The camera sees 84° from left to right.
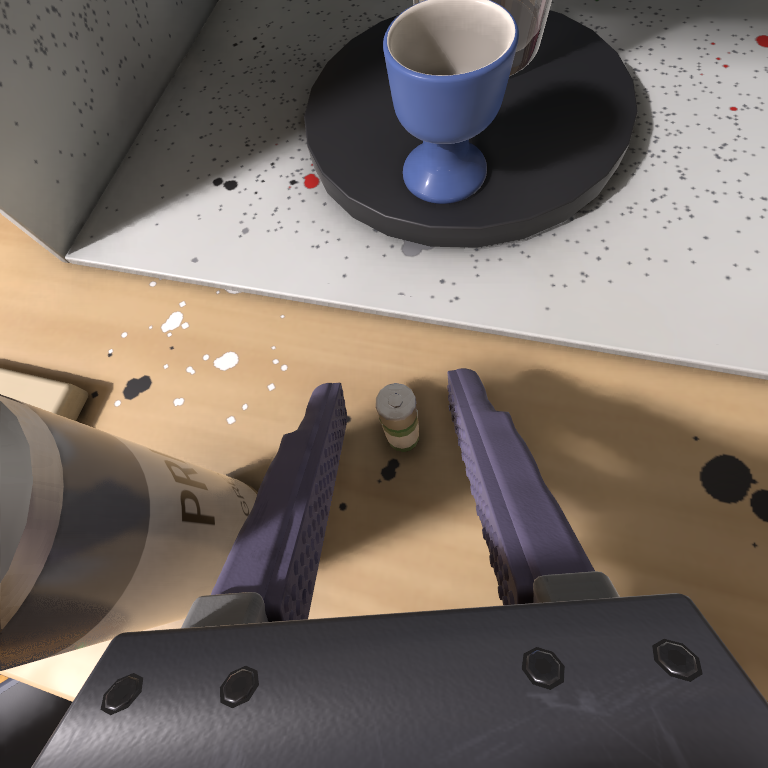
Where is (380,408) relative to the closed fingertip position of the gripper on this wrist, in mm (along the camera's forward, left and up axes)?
(-24, 6, -4)

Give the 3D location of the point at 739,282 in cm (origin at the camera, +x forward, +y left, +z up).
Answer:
(19.5, -16.4, 4.7)

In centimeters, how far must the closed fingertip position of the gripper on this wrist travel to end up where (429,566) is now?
7.0

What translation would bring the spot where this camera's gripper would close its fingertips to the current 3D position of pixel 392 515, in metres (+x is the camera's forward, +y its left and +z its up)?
(0.010, 0.001, -0.051)

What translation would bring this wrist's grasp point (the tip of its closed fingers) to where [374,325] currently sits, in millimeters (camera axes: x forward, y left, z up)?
(44, 10, 34)

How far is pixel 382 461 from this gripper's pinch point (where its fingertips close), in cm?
3.6

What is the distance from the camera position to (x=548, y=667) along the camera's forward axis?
0.05 meters

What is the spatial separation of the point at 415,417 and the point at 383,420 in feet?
0.04

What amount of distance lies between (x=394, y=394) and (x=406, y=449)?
0.156 ft

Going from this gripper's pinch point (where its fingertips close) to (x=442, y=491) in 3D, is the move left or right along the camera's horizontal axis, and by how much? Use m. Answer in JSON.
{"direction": "right", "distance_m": 0.020}

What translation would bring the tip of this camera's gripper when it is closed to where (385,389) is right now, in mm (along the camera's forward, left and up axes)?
(-21, 4, 3)

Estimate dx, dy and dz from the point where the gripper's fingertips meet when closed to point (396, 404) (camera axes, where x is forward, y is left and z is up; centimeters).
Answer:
(-2.5, 0.1, -0.2)

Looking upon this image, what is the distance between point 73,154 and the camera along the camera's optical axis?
0.774 ft

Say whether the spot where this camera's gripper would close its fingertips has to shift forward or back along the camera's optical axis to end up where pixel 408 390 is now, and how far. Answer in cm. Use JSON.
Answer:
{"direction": "back", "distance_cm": 2.2}

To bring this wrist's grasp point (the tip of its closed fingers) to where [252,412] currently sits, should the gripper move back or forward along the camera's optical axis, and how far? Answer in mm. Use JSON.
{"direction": "forward", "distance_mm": 34}

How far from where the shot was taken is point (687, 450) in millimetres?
176

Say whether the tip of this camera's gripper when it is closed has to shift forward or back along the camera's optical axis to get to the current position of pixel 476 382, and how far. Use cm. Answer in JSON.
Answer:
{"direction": "back", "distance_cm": 1.9}

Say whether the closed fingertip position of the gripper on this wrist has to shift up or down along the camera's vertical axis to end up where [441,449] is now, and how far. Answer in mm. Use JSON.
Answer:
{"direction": "down", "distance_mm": 24}

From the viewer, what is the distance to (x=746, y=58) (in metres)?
0.24

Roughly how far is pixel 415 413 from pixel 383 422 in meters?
0.01
